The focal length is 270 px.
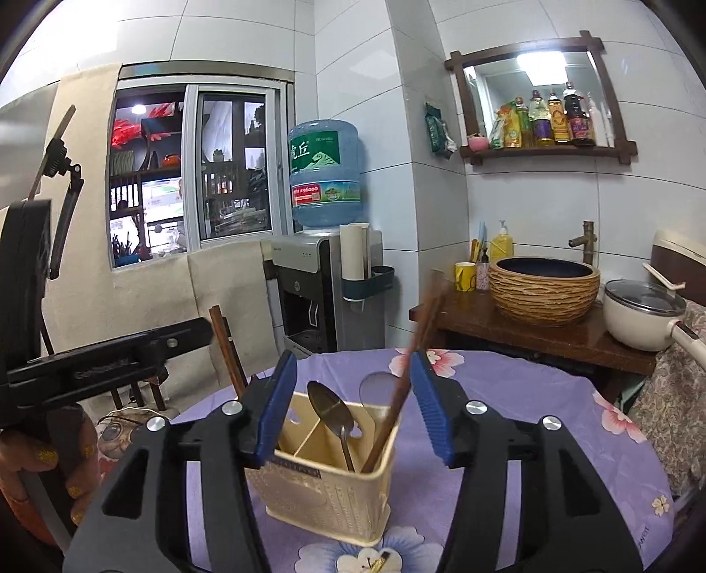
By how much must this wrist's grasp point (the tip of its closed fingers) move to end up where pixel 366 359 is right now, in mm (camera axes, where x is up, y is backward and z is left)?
(-120, -421, -29)

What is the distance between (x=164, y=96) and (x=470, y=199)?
1401mm

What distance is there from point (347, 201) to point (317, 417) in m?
0.784

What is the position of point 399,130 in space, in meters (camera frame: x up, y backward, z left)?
(0.524, -0.810, -0.158)

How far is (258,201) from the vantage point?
1070 mm

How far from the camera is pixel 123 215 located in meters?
0.765

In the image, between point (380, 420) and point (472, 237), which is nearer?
point (380, 420)

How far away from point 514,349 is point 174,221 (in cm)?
126.1

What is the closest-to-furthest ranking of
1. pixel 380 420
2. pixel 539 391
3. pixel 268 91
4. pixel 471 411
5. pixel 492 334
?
pixel 471 411 < pixel 380 420 < pixel 539 391 < pixel 492 334 < pixel 268 91

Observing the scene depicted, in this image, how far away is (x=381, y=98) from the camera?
817mm

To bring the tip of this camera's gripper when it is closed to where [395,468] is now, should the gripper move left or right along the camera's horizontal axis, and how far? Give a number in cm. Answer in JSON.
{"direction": "right", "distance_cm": 5.3}

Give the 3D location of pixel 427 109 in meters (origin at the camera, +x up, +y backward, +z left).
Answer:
(0.654, -0.831, -0.280)

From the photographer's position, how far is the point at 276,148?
3.372ft

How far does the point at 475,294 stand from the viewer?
0.949 m

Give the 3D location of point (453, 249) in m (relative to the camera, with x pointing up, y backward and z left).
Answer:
(0.141, -1.033, -0.405)

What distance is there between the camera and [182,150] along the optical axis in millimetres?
777

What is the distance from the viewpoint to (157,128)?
786mm

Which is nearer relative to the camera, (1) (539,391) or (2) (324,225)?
(1) (539,391)

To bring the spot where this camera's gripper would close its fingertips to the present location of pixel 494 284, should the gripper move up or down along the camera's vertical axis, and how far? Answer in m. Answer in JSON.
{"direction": "up", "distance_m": 0.038}

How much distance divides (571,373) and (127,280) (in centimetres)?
136.1

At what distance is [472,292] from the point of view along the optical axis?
0.976 meters

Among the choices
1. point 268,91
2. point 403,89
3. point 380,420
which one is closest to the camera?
point 380,420

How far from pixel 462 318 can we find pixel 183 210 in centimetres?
101.1

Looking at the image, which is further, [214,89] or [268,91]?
[268,91]

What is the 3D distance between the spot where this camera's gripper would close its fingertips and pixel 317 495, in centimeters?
12.8

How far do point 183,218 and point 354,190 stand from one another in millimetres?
634

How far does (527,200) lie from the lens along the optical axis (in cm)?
87.6
